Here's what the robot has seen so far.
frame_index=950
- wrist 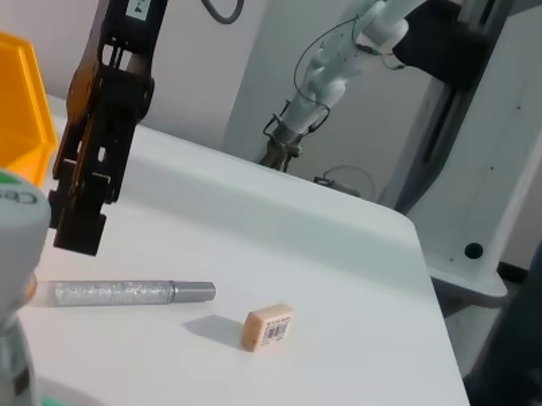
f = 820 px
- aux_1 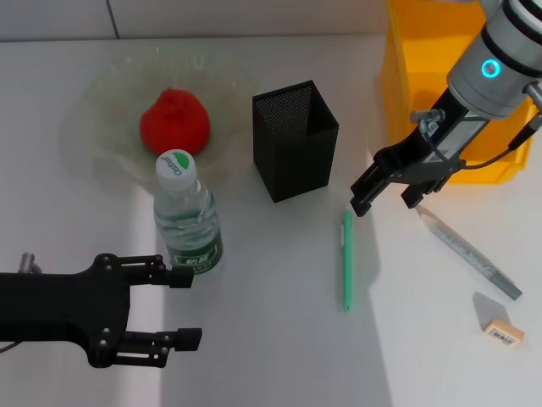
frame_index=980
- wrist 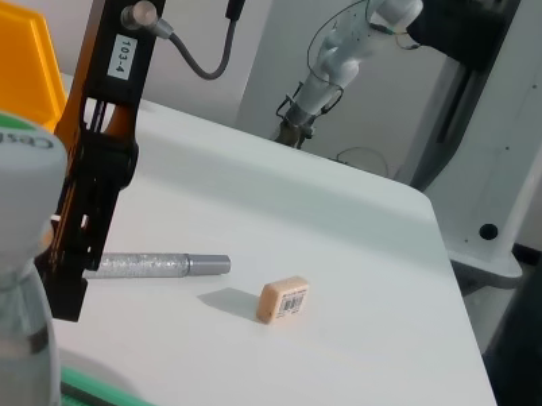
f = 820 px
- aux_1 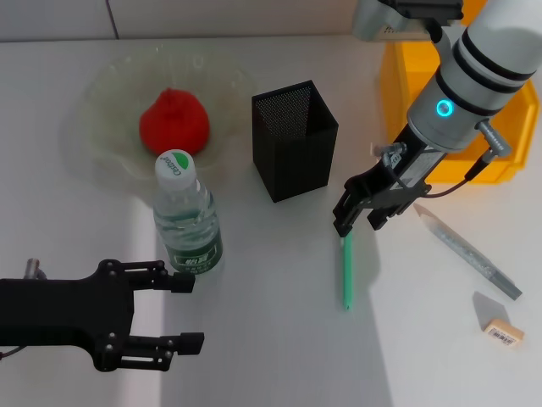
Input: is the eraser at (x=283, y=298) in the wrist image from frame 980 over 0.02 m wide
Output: yes
